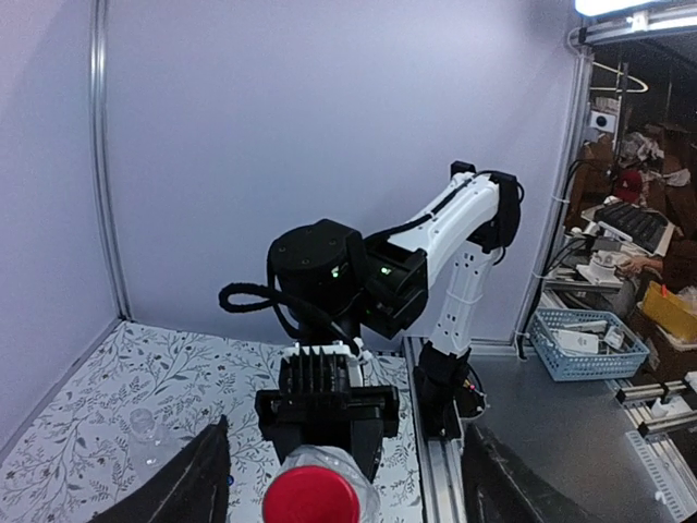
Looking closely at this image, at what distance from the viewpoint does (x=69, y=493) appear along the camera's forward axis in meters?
0.38

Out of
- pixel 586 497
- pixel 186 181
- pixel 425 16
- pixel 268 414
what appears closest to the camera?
pixel 268 414

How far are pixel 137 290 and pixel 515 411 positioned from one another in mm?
928

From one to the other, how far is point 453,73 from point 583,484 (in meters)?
0.79

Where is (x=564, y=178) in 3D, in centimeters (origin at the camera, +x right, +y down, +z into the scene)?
(46.7, -16.7, 68.4)

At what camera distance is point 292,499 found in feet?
0.33

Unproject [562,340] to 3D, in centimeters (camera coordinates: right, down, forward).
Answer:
(52.7, 20.3, 78.0)

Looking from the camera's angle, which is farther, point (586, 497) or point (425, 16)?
point (425, 16)

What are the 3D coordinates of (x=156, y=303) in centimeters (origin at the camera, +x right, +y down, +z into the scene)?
(-48.4, 12.0, 86.7)

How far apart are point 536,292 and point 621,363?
0.963 feet

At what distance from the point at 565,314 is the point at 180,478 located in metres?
1.03

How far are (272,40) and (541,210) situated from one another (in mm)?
656

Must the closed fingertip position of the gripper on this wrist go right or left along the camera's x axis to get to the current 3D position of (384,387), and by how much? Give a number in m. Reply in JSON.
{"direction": "right", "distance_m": 0.027}

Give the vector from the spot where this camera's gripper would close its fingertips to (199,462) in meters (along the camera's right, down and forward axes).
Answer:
(-0.034, -0.004, -0.021)

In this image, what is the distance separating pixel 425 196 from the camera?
2.403 ft

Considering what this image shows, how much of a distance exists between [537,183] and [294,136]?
1.679 ft

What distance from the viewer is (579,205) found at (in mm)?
714

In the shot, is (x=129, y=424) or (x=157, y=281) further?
(x=157, y=281)

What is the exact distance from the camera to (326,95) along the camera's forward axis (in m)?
0.66

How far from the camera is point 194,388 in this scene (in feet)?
2.14

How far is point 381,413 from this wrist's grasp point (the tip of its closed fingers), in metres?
0.15

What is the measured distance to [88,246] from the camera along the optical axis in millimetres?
724

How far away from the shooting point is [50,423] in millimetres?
490

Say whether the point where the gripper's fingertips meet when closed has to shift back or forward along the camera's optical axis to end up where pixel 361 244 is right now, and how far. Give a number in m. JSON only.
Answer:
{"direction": "forward", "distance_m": 0.195}

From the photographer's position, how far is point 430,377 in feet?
2.02

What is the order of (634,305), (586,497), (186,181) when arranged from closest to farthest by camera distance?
(586,497)
(186,181)
(634,305)
